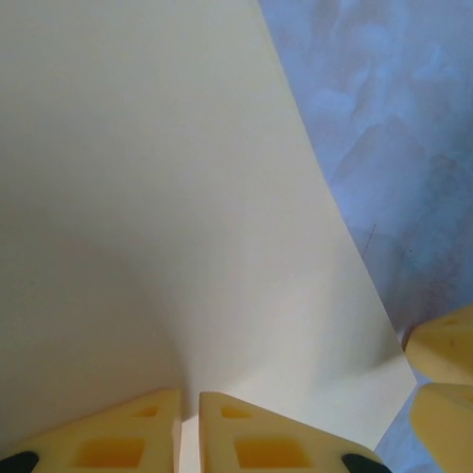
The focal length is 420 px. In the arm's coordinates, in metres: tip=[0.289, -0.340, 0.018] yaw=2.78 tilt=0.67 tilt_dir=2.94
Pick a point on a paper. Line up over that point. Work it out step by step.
Paper: pixel (68, 212)
Spot straight below the gripper: (182, 403)
Error right in the image ≈ -0.021 m
Error up in the image ≈ 0.048 m
Image right, in the arm's axes = (cos(yaw), sin(yaw)) = (cos(2.78), sin(2.78)) = (-0.935, 0.354)
Image up, in the arm's axes = (-sin(yaw), cos(yaw)) = (-0.354, -0.935)
Move = error right · image right + error up · image up = -0.021 · (-0.935, 0.354) + 0.048 · (-0.354, -0.935) = (0.003, -0.052) m
Target = tip + move = (0.289, -0.340) + (0.003, -0.052) = (0.292, -0.392) m
Distance to move = √(0.003² + (-0.052)²) = 0.052 m
Lined up already (within 0.02 m)? 0.052 ≥ 0.02, so no
